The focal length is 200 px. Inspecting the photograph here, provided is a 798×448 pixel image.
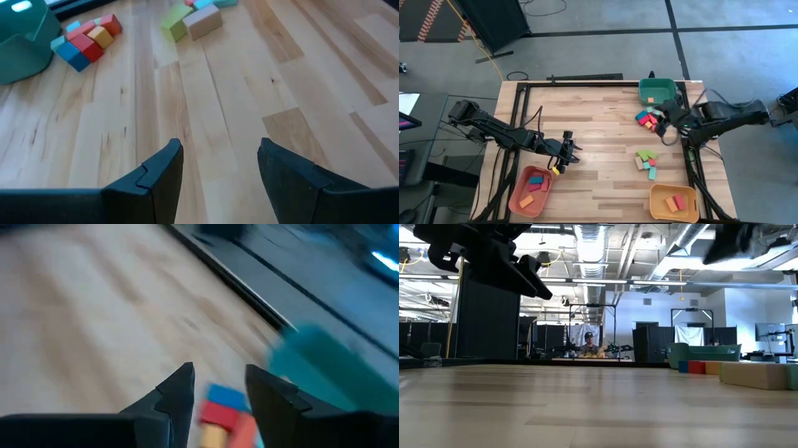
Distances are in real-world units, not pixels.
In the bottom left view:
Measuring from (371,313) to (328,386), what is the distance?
4.315ft

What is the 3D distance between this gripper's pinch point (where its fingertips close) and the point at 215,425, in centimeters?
21.7

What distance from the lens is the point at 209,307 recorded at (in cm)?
45.8

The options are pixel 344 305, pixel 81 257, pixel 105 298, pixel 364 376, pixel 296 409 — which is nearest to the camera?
pixel 296 409

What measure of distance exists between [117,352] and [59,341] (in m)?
0.110

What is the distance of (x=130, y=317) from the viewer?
41.8 cm

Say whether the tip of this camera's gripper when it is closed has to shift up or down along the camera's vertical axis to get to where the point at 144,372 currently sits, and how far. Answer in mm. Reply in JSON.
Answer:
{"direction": "down", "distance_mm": 42}

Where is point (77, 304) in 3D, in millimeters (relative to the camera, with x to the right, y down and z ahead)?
(-265, -72, 422)

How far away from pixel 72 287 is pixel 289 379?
495 mm

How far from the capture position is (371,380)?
0.329 meters

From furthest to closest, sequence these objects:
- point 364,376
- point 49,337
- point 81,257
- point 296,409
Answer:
point 81,257
point 49,337
point 364,376
point 296,409

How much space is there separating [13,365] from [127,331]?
19.1cm

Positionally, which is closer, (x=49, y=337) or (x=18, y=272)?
(x=49, y=337)

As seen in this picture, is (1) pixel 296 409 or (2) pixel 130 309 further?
(2) pixel 130 309

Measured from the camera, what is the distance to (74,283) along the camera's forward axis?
0.450 metres

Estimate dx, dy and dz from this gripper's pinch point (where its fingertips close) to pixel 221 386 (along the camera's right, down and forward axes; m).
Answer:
(0.019, 0.060, 0.219)

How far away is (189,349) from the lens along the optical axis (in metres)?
0.393

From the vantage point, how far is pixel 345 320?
4.075ft

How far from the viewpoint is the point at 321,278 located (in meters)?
1.444

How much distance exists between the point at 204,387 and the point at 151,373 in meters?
0.096

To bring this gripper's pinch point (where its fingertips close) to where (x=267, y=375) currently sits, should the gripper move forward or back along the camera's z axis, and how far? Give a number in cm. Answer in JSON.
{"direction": "back", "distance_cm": 2.1}

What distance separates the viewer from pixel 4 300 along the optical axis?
0.404 m

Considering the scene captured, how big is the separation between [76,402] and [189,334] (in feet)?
0.741

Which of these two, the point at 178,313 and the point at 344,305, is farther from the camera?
the point at 344,305

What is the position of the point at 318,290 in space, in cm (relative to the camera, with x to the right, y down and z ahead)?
(78.9, -32.8, 136.9)

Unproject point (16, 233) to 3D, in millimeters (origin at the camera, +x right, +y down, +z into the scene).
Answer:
(-476, -268, 513)

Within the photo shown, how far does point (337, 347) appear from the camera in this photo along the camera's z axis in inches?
13.68
